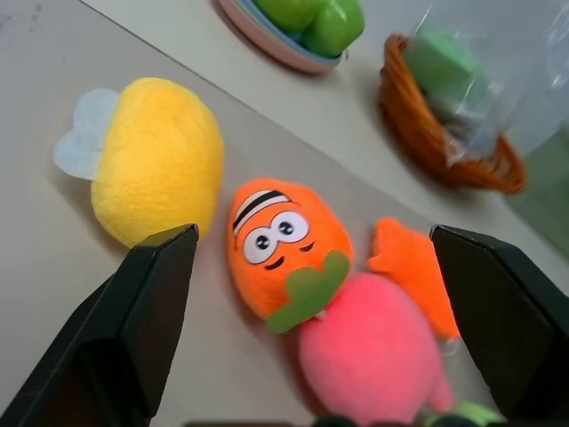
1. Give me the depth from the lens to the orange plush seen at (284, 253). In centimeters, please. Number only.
17.2
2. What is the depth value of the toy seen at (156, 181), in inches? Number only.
6.2
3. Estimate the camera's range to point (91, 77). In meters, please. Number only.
0.221
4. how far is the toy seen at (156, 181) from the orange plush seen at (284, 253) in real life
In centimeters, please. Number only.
6.9
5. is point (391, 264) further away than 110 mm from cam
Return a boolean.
True
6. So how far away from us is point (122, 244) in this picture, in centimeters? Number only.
17.5
